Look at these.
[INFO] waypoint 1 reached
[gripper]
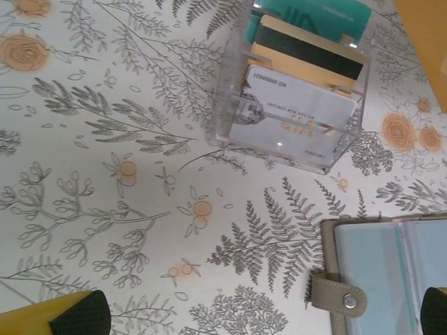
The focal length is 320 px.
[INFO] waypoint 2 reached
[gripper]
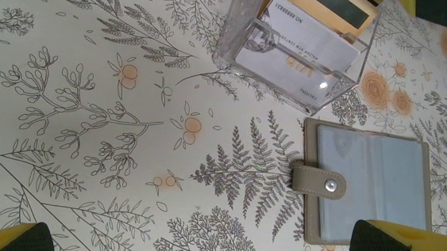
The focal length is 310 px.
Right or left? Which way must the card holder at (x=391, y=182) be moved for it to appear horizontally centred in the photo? Left.
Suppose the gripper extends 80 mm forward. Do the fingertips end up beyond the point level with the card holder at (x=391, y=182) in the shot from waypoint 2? No.
